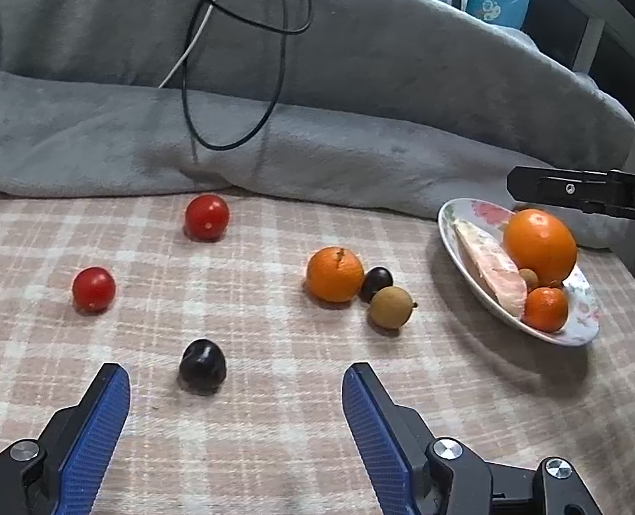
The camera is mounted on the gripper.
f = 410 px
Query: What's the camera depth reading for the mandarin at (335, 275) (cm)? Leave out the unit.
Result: 25.0
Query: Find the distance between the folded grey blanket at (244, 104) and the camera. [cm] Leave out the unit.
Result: 30.9
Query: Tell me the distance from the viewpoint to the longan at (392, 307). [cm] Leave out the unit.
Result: 24.8
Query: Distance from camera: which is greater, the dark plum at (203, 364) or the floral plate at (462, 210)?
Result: floral plate
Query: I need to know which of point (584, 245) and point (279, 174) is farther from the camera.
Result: point (584, 245)
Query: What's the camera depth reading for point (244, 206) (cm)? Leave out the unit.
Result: 31.6
